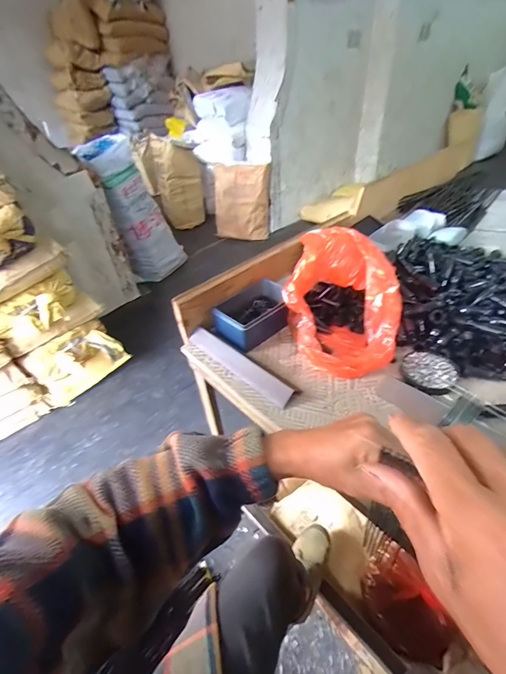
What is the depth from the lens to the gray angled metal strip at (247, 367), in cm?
56.0
